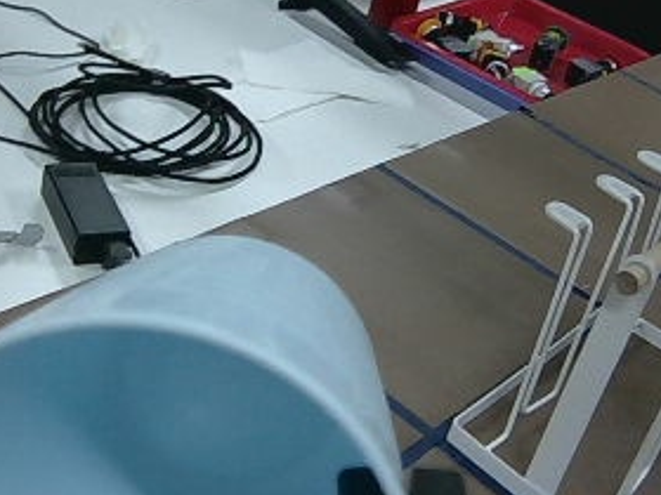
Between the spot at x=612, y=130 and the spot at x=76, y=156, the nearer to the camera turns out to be the spot at x=76, y=156.
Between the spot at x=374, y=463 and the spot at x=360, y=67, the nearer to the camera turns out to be the spot at x=374, y=463.
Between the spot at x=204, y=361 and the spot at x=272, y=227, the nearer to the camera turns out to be the spot at x=204, y=361.
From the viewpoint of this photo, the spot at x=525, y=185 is 100 cm away.
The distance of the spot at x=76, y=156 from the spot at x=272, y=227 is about 24 cm.
